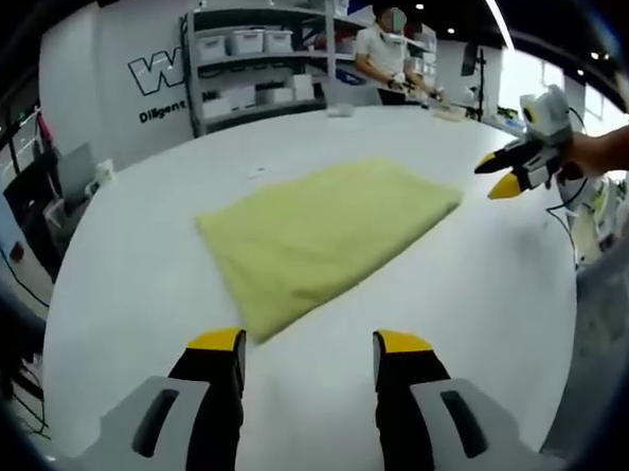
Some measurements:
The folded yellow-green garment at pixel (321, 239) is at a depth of 25 cm.
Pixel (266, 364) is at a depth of 15 cm.
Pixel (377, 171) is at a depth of 40 cm.
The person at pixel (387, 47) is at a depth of 113 cm.
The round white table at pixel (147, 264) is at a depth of 23 cm.
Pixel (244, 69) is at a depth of 199 cm.
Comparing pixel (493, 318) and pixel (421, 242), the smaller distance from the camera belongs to pixel (493, 318).
